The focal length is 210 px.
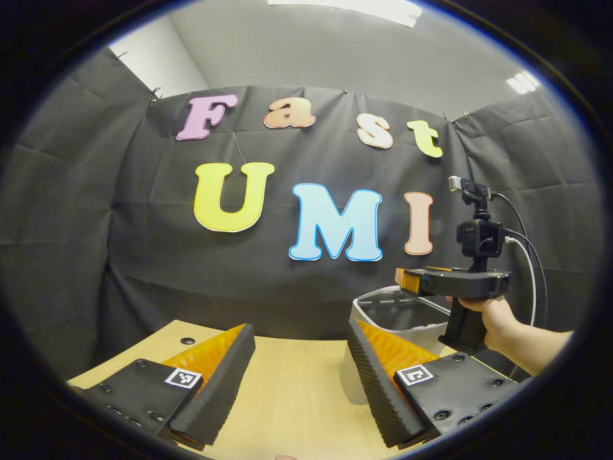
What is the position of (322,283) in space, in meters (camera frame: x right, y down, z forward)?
(0.069, 0.253, 0.817)

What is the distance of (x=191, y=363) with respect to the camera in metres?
0.075

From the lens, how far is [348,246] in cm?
85.9

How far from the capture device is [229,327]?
76.6cm

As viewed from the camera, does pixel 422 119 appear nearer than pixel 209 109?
No

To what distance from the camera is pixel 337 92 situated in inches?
37.99

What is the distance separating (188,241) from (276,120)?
79.3 cm

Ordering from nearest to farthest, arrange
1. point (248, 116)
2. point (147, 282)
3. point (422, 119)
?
1. point (147, 282)
2. point (248, 116)
3. point (422, 119)

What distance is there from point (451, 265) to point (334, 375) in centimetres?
87.3

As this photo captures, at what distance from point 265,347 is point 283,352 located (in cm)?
7.9

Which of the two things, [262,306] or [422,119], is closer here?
[262,306]

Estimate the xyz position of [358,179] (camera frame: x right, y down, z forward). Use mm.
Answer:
(247, -269, 918)

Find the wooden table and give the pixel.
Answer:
[285,390]

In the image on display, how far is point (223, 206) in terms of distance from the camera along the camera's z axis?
0.821 meters

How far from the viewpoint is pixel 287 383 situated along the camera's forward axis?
437 millimetres

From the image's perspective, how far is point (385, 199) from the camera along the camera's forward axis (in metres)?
0.918

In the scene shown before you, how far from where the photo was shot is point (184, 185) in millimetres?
803

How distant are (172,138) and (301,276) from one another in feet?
3.388
